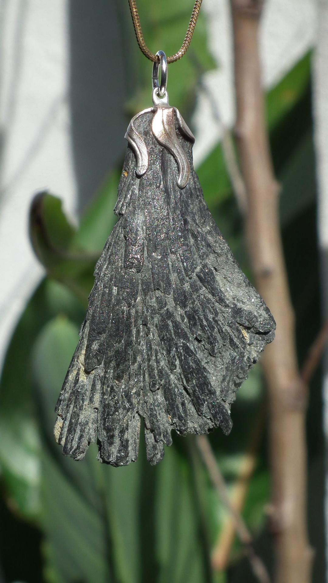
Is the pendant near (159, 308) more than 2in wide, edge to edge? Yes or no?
No

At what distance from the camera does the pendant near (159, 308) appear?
I'd say 4.9in.

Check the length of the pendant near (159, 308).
2.4in, roughly.

